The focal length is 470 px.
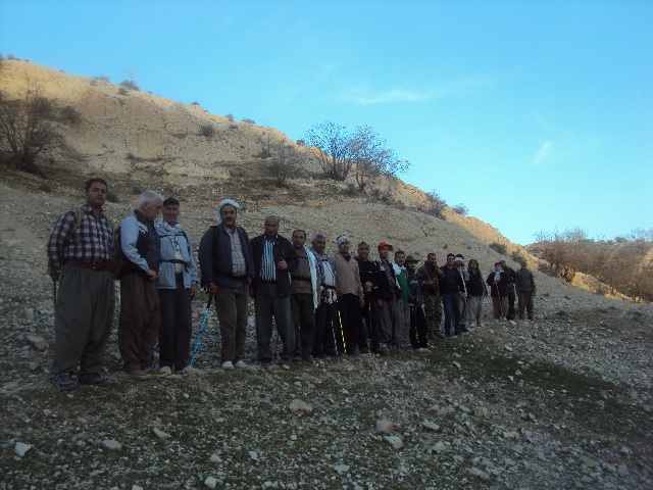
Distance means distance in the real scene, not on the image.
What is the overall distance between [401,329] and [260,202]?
1651cm

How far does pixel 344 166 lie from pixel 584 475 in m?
31.3

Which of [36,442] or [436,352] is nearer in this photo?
[36,442]

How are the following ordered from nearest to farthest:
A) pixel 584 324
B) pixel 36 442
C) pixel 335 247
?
pixel 36 442
pixel 584 324
pixel 335 247

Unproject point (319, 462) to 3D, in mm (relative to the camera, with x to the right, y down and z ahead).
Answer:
(-51, 1687, 3652)

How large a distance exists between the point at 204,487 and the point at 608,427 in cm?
470

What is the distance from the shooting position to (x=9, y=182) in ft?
56.1

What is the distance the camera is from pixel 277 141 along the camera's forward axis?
38.8 meters

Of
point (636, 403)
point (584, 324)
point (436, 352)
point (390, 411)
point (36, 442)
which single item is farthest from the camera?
point (584, 324)

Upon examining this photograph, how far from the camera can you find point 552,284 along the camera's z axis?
2341cm

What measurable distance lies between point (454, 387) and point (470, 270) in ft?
18.7

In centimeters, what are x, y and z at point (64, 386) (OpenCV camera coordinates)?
(-216, 117, 389)

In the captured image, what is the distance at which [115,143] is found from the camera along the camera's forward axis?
2875 cm

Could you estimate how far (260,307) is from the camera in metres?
5.86

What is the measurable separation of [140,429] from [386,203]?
25792 mm

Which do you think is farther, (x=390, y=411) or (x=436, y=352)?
(x=436, y=352)

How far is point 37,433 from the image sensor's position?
324 centimetres

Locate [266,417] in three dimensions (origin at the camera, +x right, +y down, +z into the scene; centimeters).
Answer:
(-54, 154, 423)

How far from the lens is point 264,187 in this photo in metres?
26.4

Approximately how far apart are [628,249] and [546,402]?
146 ft

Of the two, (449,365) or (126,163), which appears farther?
(126,163)

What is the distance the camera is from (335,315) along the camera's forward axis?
671cm

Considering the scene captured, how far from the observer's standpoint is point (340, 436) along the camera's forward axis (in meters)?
4.16
